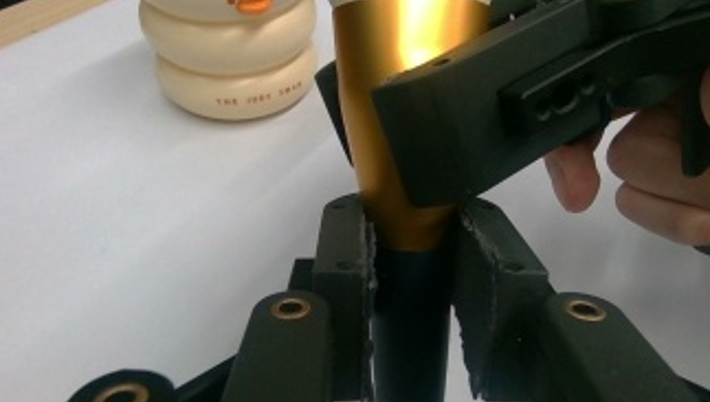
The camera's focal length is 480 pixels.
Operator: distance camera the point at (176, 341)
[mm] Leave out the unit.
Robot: 205
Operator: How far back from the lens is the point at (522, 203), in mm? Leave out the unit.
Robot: 264
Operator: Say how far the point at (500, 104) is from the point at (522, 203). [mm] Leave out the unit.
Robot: 209
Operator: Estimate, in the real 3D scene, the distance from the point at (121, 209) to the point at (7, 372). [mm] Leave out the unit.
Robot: 88
